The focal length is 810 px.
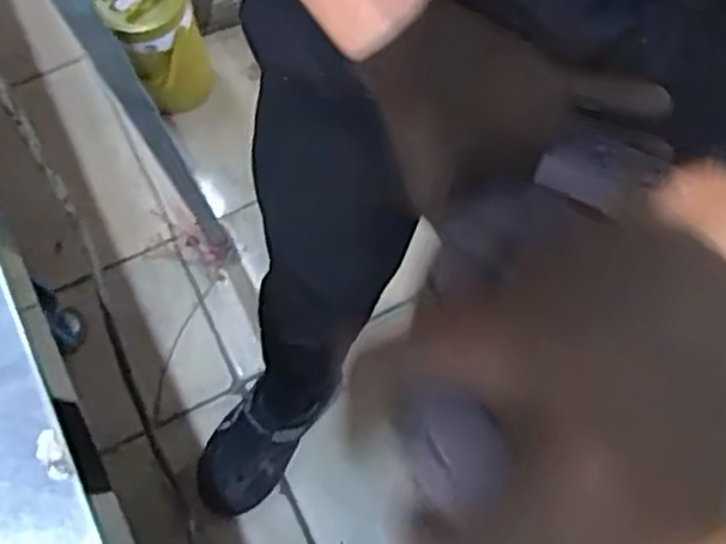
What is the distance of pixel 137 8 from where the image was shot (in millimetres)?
1246

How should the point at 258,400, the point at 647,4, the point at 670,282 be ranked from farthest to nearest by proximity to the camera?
the point at 258,400 > the point at 647,4 > the point at 670,282

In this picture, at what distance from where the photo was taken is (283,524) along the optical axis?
1.198 m

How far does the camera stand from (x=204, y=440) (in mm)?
1236

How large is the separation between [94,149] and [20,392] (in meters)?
0.963

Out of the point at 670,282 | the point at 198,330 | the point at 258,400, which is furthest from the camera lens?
the point at 198,330

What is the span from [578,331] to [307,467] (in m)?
1.065

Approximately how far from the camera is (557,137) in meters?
0.412

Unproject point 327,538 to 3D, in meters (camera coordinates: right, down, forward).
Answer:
(-0.047, 0.388, 1.196)

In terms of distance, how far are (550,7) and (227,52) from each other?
1104mm

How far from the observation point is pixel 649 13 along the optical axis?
0.402 metres

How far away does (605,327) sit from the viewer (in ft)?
0.703

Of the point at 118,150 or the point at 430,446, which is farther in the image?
the point at 118,150

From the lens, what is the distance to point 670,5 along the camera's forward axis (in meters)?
0.398

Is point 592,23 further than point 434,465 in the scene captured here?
Yes

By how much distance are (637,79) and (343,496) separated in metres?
0.941

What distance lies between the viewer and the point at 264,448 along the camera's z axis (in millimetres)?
1177

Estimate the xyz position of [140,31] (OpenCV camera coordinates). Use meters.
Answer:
(-0.335, -0.369, 1.257)

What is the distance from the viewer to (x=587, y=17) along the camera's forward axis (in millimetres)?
404

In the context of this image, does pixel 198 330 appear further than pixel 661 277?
Yes

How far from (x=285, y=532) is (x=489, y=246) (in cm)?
98.6

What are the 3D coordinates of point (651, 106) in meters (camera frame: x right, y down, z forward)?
(0.151, -0.087, 0.406)

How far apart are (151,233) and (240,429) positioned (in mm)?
377
